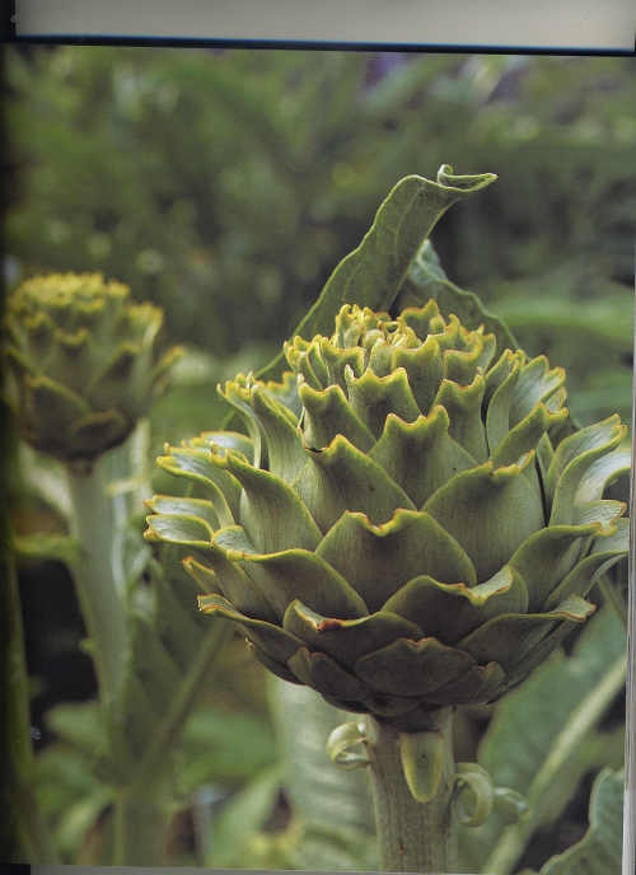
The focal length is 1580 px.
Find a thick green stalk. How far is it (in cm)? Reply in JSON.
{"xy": [98, 575], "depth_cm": 75.7}
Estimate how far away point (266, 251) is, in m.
0.76
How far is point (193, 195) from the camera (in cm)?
76.3
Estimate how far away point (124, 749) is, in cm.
75.1
